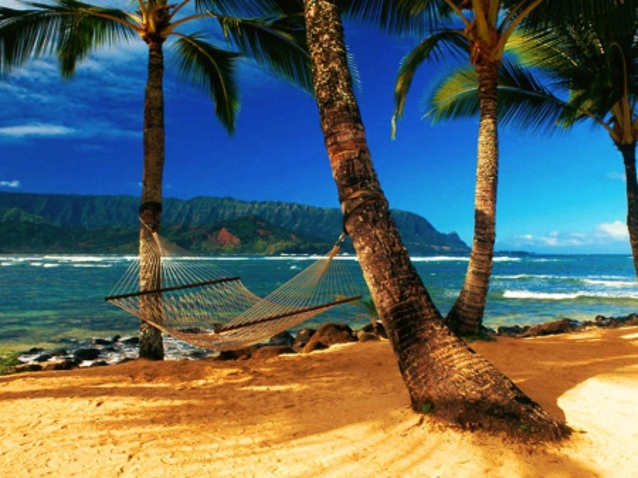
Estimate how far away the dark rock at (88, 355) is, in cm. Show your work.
Endpoints: (73, 354), (100, 353)
True size: about 37.4 cm
Size in pixels = sqrt((100 - 73)^2 + (354 - 353)^2) = 27 px
Focal length: about 430 px
Depth = focal length * true size / size in pixels = 430 * 37.4 / 27 = 595.6 cm
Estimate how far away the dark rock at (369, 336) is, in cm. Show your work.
Endpoints: (357, 338), (378, 335)
True size: about 28.5 cm
Size in pixels = sqrt((378 - 357)^2 + (338 - 335)^2) = 21 px
Depth = focal length * true size / size in pixels = 430 * 28.5 / 21 = 583.6 cm
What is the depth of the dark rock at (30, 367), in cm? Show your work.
Endpoints: (15, 368), (41, 367)
True size: about 27.3 cm
Size in pixels = sqrt((41 - 15)^2 + (368 - 367)^2) = 26 px
Depth = focal length * true size / size in pixels = 430 * 27.3 / 26 = 451.5 cm
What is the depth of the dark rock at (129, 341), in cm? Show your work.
Endpoints: (119, 340), (139, 340)
True size: about 33.8 cm
Size in pixels = 139 - 119 = 20 px
Depth = focal length * true size / size in pixels = 430 * 33.8 / 20 = 726.7 cm
